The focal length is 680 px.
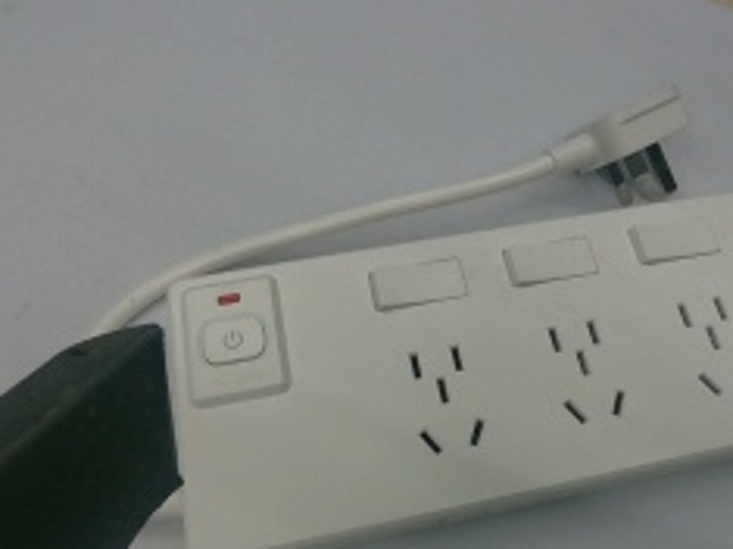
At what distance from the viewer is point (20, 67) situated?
29.1cm

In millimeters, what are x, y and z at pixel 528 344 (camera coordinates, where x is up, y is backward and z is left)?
(-22, -205, -50)

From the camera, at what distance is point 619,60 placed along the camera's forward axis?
0.288 meters

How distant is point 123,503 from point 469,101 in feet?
0.763

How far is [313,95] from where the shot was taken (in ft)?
0.927

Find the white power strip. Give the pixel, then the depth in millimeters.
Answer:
[503,369], 201 millimeters

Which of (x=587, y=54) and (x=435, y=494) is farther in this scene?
(x=587, y=54)

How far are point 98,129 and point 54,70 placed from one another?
0.037 metres

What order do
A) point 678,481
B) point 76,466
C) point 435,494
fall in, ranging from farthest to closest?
point 678,481 > point 435,494 > point 76,466

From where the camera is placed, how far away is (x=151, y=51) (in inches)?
11.59

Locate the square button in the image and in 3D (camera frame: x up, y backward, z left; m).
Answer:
(235, 341), at (-0.020, -0.205, 0.038)

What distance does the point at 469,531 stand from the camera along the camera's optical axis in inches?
8.01

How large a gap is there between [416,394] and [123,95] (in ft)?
0.578

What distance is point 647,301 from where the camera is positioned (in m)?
0.210

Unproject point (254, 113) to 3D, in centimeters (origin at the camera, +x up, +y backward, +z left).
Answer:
(6.4, -27.9, 4.4)

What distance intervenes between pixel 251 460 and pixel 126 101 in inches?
6.43

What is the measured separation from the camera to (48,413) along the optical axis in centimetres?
7.1

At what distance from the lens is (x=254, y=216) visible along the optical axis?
257mm
